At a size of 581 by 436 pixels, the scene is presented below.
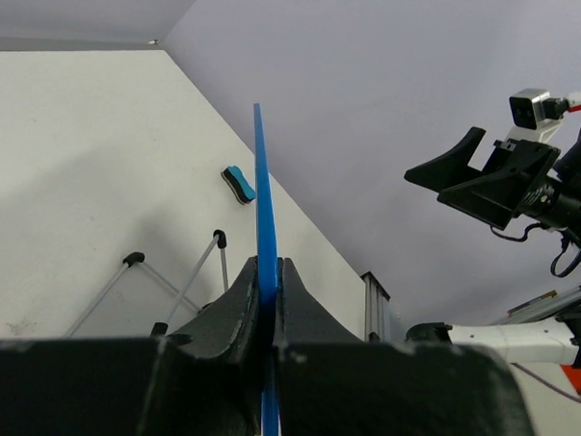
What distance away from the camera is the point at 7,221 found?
1.077 ft

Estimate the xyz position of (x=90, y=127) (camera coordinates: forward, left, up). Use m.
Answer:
(0.479, 0.255, 0.115)

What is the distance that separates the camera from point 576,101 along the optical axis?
427 millimetres

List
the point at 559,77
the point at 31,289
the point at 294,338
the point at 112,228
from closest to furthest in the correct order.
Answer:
the point at 294,338 → the point at 31,289 → the point at 112,228 → the point at 559,77

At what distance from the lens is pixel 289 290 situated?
105 millimetres

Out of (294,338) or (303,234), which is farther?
(303,234)

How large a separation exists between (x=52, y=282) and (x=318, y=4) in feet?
2.314

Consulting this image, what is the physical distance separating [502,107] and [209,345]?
2.878 feet

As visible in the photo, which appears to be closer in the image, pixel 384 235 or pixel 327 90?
pixel 327 90

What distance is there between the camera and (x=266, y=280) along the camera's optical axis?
11.2cm

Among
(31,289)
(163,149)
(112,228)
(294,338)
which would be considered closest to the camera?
(294,338)

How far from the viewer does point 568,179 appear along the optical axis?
0.453 metres

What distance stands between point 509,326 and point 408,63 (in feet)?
1.770

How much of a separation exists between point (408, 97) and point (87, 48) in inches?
23.86

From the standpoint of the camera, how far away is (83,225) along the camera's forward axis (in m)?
0.388

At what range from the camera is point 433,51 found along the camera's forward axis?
0.761 metres

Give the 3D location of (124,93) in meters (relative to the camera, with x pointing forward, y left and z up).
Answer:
(0.585, 0.257, 0.193)

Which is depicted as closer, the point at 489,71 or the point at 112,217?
the point at 112,217

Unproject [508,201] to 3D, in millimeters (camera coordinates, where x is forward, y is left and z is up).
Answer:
(413, -239, 18)

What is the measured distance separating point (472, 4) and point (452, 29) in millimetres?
52

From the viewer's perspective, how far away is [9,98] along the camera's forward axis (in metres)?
0.405

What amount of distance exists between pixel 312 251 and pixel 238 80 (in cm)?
41.5

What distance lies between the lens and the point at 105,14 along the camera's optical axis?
0.602 m
